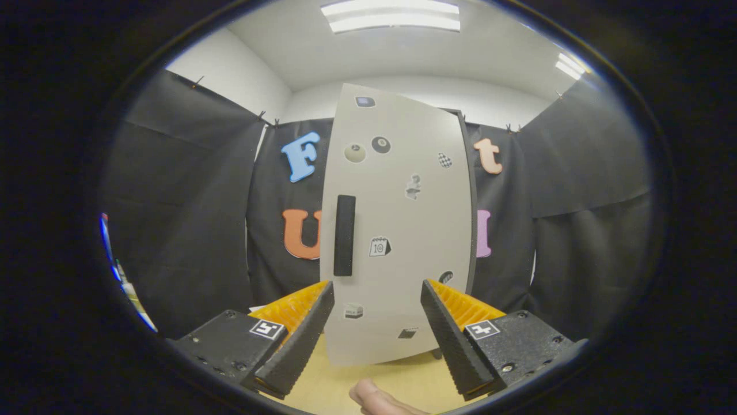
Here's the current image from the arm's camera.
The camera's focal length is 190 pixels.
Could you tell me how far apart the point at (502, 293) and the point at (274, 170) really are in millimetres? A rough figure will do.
About 1727 millimetres

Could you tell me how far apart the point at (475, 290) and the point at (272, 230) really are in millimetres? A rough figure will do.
About 1293 millimetres

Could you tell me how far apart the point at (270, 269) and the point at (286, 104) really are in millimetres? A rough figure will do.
About 2136 millimetres

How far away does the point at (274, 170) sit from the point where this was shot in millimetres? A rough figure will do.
About 1033 millimetres

